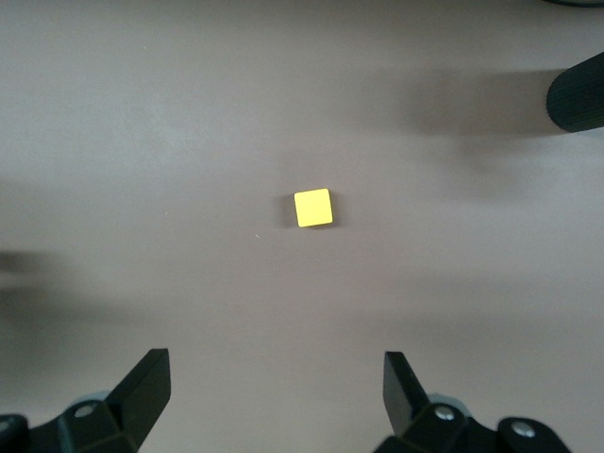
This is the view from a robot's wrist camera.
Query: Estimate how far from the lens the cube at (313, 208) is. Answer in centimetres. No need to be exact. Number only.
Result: 53
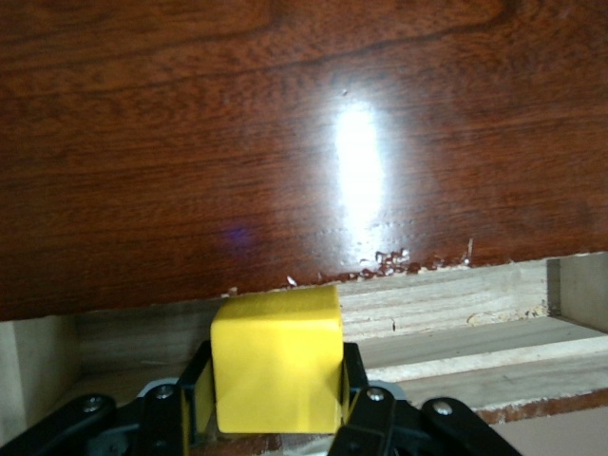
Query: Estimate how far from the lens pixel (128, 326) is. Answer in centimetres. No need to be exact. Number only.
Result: 21
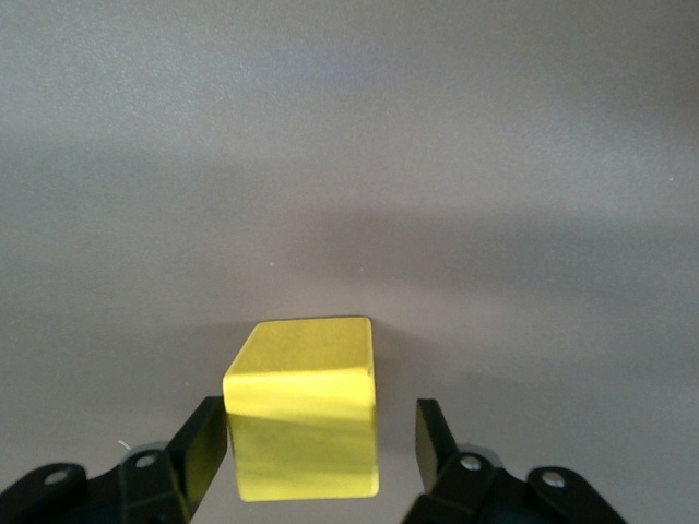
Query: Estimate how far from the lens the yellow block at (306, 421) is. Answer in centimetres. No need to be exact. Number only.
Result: 14
